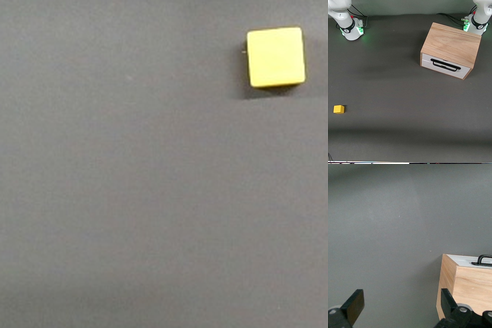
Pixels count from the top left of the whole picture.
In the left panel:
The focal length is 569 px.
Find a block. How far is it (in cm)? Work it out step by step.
Position in the image: (275, 57)
Endpoints: (272, 28), (278, 89)
Apparent span = sqrt((278 - 272)^2 + (89 - 28)^2) = 61 px
Actual span: about 5.6 cm
Depth = focal length * actual span / apparent span = 569 * 5.6 / 61 = 52.2 cm
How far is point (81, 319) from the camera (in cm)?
61.9
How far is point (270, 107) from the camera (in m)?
0.574
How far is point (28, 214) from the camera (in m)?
0.603
